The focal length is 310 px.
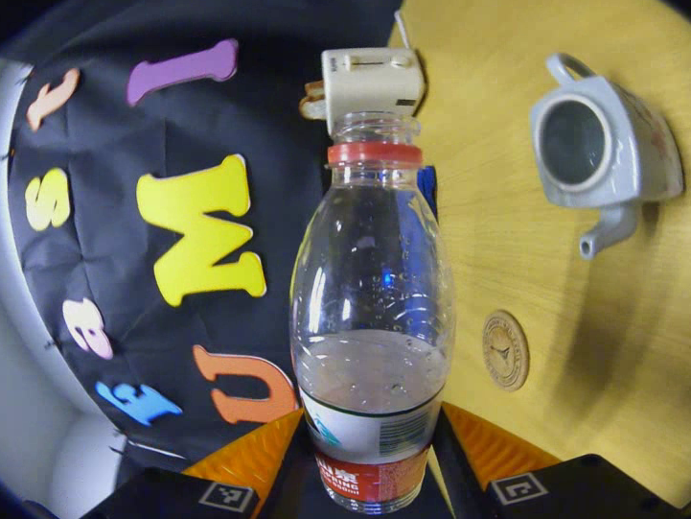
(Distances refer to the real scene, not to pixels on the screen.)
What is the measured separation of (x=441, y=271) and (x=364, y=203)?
34 millimetres

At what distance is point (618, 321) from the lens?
5.00 inches

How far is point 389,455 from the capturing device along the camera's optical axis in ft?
0.302

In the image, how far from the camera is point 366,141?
0.089 meters

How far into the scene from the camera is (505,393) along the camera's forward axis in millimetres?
273

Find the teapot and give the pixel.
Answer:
[605, 152]

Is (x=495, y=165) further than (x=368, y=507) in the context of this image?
Yes

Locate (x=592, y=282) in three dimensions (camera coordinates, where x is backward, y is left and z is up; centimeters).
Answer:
(-15.2, -16.0, -1.4)

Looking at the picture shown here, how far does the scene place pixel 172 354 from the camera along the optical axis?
708 millimetres

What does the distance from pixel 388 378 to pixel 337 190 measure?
0.069 meters

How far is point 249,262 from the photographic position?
0.619m

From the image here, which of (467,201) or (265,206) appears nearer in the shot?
(467,201)

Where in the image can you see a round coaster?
[504, 350]

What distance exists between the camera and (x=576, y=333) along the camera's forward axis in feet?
0.551

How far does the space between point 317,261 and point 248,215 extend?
0.554 meters

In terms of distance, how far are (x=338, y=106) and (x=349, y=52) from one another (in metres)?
0.100

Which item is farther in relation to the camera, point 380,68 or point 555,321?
point 380,68

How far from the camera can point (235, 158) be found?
0.586 meters

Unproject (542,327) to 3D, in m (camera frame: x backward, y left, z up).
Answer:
(-0.211, -0.163, -0.062)
